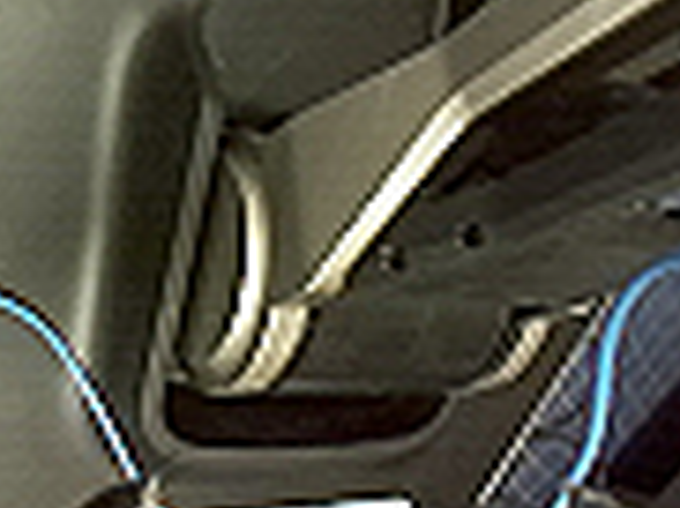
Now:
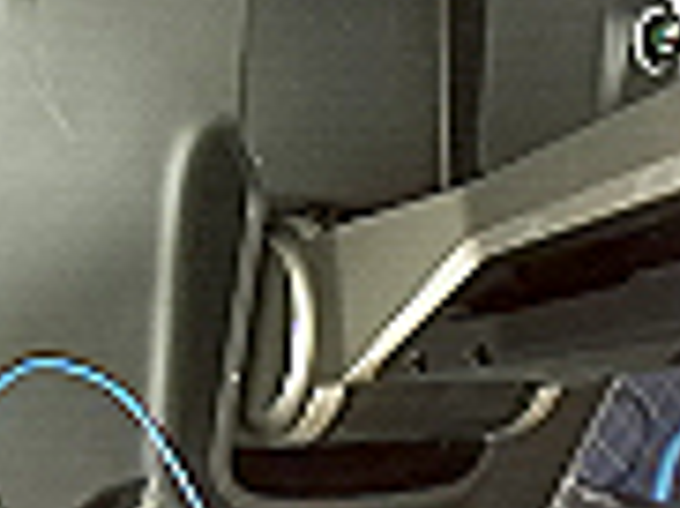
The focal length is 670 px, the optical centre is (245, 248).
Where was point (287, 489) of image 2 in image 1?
[228, 439]
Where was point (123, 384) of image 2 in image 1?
[40, 315]
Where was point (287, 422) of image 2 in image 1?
[234, 368]
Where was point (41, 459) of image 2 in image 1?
out of view
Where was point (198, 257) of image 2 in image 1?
[140, 172]
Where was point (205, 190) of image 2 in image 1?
[153, 92]
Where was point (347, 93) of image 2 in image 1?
out of view
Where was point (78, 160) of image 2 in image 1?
out of view
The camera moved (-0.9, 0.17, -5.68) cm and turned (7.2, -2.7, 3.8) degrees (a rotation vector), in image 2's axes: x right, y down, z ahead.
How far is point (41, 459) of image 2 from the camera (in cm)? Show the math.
Same point in image 1: out of view, so can't triangulate
Estimated depth ~ 35.6 cm
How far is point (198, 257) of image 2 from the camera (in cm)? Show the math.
Same point in image 1: (140, 172)
Lens distortion: small
Without the rotation = (140, 172) rotated by (-7.2, 2.7, -3.8) degrees = (171, 263)
Disparity in x = 171 - 198 = -27 px
Pixels from centre = 171 - 245 = -74 px
Depth = (focal length * move right - pixels from centre * move ahead) / disparity = (670 * (-0.9) - (-74) * (-5.68)) / (-27) = (-603 - 420.32) / (-27) = -1023.32 / (-27) = 37.9 cm
